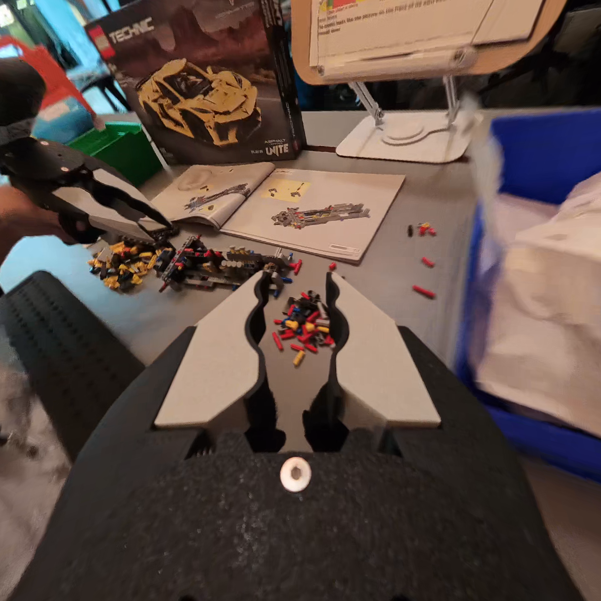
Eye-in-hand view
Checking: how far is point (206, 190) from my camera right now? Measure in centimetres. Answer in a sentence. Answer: Looking through the camera, point (206, 190) is about 53.4 cm away.
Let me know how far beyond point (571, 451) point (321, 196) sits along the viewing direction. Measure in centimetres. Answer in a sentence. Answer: Relative to the camera, point (321, 196) is deeper than point (571, 451) by 28.6 cm.
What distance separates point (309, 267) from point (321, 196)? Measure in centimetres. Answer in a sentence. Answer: The segment joining point (309, 267) and point (321, 196) has a length of 15.7 cm.
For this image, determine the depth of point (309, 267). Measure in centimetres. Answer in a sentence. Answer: Point (309, 267) appears at a camera distance of 34.3 cm.
